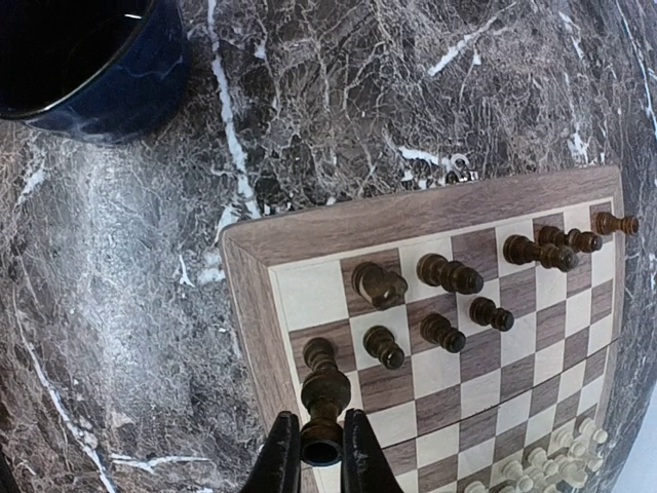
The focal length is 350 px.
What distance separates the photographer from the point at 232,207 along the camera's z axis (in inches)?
7.10

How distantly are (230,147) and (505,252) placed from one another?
0.163 meters

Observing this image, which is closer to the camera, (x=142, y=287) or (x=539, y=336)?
(x=142, y=287)

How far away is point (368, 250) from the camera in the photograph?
0.556 feet

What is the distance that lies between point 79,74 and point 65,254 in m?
0.102

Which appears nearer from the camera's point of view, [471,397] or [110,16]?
[110,16]

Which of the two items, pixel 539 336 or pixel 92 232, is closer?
pixel 92 232

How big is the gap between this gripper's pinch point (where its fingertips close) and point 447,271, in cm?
9.0

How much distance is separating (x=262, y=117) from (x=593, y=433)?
350 mm

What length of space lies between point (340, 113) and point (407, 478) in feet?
0.751

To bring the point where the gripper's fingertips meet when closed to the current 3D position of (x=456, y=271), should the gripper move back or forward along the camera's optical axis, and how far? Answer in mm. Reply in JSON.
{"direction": "forward", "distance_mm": 50}

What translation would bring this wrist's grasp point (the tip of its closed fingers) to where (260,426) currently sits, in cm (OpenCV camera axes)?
(-3.7, 5.9, 10.3)

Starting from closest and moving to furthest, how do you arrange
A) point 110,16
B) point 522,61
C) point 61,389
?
point 110,16, point 61,389, point 522,61

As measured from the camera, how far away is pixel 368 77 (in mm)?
185

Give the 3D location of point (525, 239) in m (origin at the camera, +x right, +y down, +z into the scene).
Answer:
(0.114, -0.004, 0.172)

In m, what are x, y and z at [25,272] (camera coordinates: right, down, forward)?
(-0.177, 0.015, 0.161)

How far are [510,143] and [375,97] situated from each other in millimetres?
99

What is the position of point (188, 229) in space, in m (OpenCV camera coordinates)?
(-0.069, -0.009, 0.177)

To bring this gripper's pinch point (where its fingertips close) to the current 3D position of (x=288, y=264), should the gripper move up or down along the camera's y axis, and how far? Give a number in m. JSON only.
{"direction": "up", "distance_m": 0.044}

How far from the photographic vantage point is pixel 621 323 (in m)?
0.216

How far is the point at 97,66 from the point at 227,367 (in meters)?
0.187

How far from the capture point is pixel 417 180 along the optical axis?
0.196m

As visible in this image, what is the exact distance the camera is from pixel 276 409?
0.170 metres

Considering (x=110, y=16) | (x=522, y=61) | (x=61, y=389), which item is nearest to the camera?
(x=110, y=16)

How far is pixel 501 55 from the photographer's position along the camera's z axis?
0.198 metres

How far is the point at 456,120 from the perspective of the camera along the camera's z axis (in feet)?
0.645

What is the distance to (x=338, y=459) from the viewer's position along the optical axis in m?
0.067
